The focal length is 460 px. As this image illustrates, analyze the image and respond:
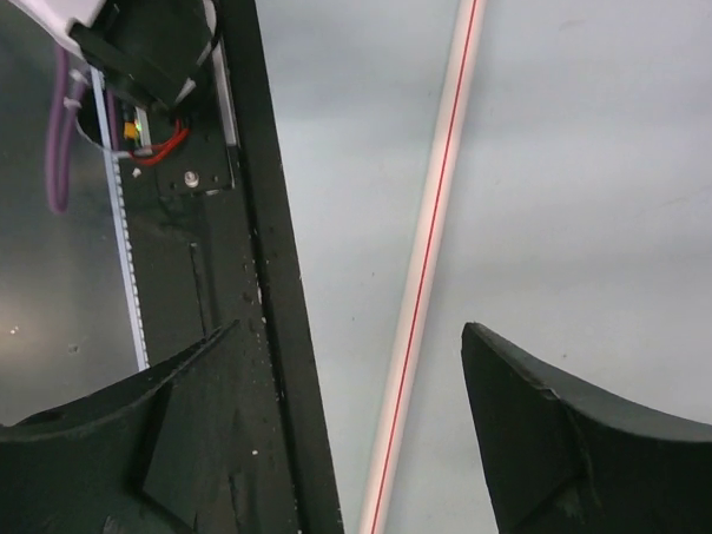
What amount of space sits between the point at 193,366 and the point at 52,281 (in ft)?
1.426

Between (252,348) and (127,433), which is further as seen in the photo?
(252,348)

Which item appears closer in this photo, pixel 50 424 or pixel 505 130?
pixel 50 424

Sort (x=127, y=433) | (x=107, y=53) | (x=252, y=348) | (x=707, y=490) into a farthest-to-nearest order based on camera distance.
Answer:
(x=252, y=348) → (x=107, y=53) → (x=127, y=433) → (x=707, y=490)

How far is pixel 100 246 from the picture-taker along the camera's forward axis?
1.482 ft

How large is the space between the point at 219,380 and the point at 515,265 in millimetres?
395

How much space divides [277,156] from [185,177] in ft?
0.303

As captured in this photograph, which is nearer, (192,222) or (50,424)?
(50,424)

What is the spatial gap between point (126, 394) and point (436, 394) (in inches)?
15.87

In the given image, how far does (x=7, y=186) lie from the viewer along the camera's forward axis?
451mm

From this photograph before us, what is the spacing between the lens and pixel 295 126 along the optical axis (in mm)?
465

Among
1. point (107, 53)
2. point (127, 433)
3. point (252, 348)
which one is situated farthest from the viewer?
point (252, 348)

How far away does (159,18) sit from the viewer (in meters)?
0.327

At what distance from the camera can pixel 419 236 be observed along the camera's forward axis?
46.1cm

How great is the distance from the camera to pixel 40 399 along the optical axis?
0.441 meters

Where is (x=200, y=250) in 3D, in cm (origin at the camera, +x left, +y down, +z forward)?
(15.2, -1.6, 45.4)

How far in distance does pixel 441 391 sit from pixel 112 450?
41.7 cm

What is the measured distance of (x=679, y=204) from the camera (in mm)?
468

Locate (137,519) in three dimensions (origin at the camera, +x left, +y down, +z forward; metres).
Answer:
(0.037, 0.043, 0.077)

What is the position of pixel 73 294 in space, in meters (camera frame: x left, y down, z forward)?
(0.277, 0.027, 0.449)

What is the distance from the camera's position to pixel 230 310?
45.2cm

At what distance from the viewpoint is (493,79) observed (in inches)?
18.49

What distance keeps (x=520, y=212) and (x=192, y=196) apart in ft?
1.075
